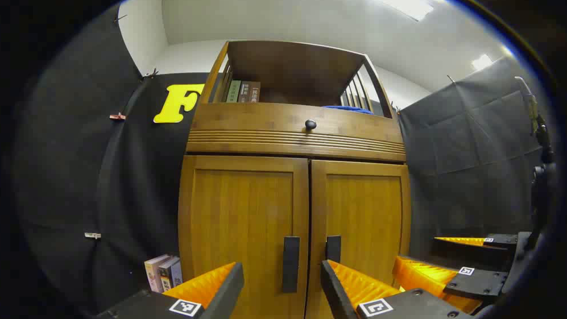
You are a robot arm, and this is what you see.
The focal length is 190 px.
**Quick one: depth of point x=145, y=132? Report lengths in centimeters. Digits only.**
77

**What's the camera's distance to point x=164, y=84? Report lengths in centimeters. Digits only.**
94

**In this photo, does point x=428, y=165 lie less than 50 cm from the point the shot was taken from?**
Yes.

**which one closer to camera, point x=386, y=74 or point x=392, y=290?**
point x=392, y=290

